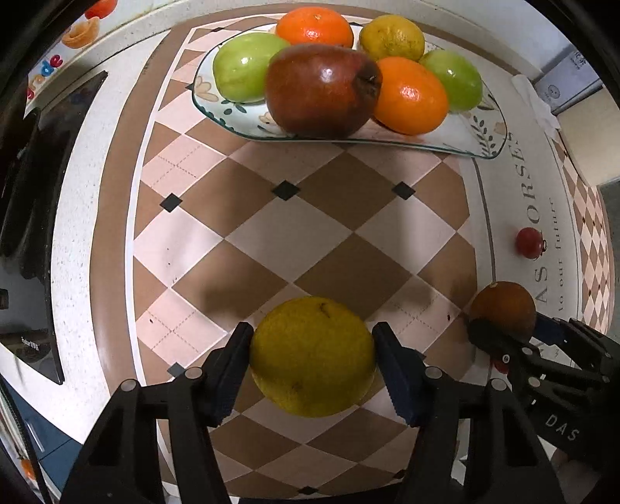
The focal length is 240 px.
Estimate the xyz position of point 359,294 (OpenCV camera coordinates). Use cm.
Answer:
(3.0, 1.9, 14.6)

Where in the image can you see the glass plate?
(480, 144)

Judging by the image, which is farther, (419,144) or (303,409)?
(419,144)

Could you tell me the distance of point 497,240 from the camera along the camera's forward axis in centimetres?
15.8

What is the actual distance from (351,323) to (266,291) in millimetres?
64

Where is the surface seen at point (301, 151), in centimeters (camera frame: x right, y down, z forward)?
(-0.7, -7.7, 15.1)

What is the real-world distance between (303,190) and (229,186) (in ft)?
0.165

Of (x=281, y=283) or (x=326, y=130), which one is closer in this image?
(x=326, y=130)

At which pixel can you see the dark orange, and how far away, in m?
(503, 306), 0.108 m

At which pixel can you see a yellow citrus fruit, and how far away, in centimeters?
(312, 356), 8.5 centimeters

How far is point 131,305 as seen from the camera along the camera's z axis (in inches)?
5.27

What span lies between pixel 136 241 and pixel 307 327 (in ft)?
0.459

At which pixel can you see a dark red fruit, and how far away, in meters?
[321, 90], 0.087 meters

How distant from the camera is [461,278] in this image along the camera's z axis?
152mm

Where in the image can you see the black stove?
[22,193]

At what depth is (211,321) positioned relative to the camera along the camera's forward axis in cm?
13.8

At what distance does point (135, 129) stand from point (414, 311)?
27.4 cm

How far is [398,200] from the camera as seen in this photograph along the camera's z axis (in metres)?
0.153

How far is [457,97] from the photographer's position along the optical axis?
124 millimetres

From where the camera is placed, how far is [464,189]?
0.159m

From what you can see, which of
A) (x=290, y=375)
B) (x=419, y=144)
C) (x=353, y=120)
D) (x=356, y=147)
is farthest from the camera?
(x=356, y=147)

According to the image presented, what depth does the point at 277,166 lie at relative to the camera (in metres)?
0.149
